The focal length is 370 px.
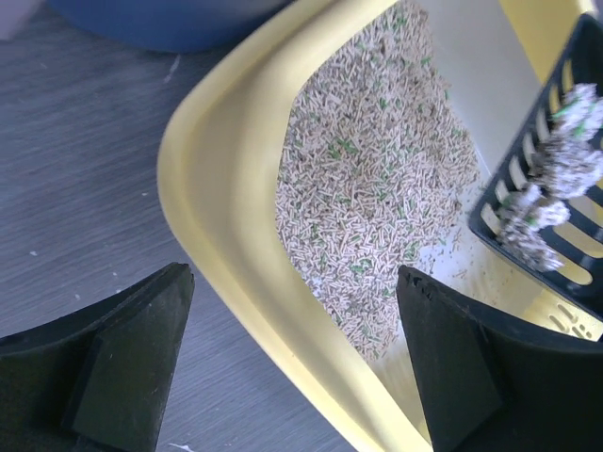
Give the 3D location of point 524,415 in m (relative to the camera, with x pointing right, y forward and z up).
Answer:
(0.041, 0.067, -0.034)

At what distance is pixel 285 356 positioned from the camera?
0.732ft

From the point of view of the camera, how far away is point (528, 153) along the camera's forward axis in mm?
155

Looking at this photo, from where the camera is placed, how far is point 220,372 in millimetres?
298

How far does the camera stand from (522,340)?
7.2 centimetres

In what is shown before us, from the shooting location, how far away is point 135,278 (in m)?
0.268

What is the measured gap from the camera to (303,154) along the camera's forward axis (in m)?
0.281

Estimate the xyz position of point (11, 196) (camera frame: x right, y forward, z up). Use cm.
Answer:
(-18.9, 23.8, 2.1)

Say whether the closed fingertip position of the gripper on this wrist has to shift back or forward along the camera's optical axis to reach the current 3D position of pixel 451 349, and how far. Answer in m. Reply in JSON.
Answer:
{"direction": "back", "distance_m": 0.053}

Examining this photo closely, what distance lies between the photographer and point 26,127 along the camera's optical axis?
23.7 centimetres

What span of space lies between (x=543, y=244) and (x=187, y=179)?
170 millimetres

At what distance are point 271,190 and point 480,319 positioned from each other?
82 millimetres

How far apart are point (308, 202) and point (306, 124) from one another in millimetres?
61

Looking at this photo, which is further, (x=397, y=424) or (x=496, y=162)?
(x=496, y=162)

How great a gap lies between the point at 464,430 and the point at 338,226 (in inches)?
8.78

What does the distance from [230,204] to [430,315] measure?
8.3 cm

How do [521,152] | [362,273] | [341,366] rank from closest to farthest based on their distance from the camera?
[521,152] → [341,366] → [362,273]

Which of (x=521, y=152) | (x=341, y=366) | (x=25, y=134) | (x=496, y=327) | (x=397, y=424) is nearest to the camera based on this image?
(x=496, y=327)

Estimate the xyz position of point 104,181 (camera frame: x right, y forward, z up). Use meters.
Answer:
(-0.138, 0.255, 0.032)

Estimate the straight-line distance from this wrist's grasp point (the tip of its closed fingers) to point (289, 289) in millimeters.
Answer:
11

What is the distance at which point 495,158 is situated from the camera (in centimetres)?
34.6

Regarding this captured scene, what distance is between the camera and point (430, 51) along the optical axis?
30.4cm

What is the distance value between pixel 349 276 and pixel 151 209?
0.169m

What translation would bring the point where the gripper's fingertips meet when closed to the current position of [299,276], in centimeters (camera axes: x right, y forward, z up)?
(0.2, 1.1, -0.3)

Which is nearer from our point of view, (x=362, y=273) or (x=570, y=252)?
(x=570, y=252)

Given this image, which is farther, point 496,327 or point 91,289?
point 91,289

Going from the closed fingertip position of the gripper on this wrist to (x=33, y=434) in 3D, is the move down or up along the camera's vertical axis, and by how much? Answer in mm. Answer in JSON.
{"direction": "down", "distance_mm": 18}
